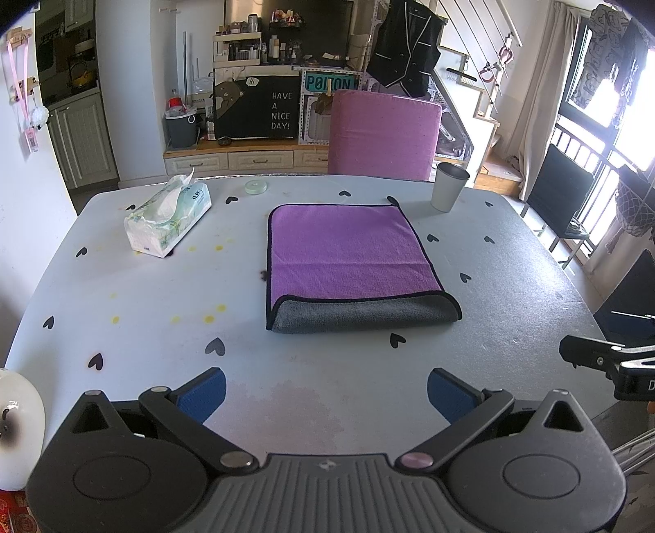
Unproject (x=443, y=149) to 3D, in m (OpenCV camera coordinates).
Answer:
(0.950, -1.203, 2.126)

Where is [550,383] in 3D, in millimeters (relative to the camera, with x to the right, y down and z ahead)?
(370, 138, 390)

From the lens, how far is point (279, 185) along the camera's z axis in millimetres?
669

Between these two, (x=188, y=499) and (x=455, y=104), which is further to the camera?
(x=455, y=104)

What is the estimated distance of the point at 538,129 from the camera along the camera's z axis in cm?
204.4

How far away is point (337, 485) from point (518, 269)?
2.196ft

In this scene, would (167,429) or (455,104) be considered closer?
(167,429)

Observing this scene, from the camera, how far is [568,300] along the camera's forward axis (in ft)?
1.721

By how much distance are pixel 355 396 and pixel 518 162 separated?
126.48 inches

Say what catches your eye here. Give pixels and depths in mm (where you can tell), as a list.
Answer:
- window [605, 99]
- tabletop [511, 263]: 580 mm

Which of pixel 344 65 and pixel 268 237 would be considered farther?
pixel 344 65

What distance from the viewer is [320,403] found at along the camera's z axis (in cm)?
35.6

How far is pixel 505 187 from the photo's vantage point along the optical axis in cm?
240.1

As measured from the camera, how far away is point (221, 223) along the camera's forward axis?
561mm

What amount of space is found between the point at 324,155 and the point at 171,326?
6.539ft

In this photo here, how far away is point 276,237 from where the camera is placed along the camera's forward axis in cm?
53.8

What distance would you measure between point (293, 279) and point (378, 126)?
1.672 metres

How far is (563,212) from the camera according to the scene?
135.9cm
